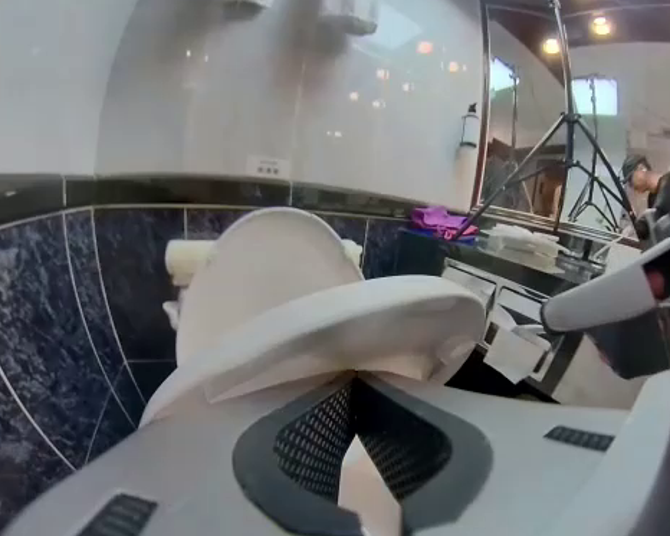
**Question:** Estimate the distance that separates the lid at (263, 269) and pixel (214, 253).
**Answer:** 77 millimeters

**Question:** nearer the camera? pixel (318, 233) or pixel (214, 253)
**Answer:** pixel (214, 253)

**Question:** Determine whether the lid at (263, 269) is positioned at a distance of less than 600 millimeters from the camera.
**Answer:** yep

